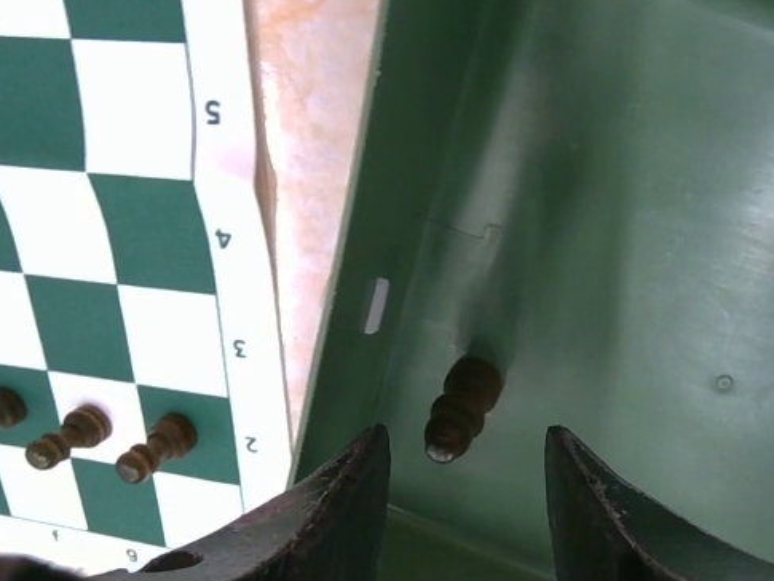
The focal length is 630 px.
Ignoring the half of the frame that the part of the board at (123,286) is missing from, which half remains to look at, right or left?

Left

In a list sorted by decreasing x-coordinate, would an object exactly at the image centre come before or after the board at (123,286)?

Before

